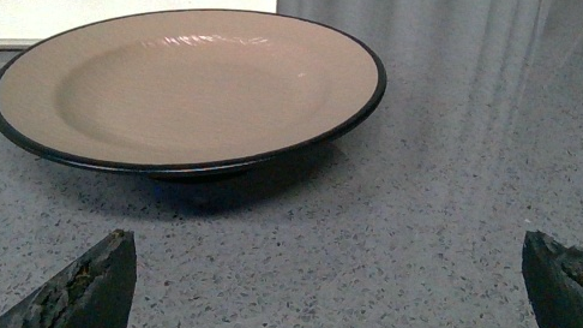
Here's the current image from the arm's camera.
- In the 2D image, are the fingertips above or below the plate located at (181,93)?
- In the 2D image, the fingertips are below the plate located at (181,93).
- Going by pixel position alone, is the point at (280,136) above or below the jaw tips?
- The point at (280,136) appears above the jaw tips in the frame.
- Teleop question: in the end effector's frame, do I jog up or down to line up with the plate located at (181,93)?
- The gripper should go down.
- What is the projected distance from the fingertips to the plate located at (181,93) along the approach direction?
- Looks like 212 millimeters.
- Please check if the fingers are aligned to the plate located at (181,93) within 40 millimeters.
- No
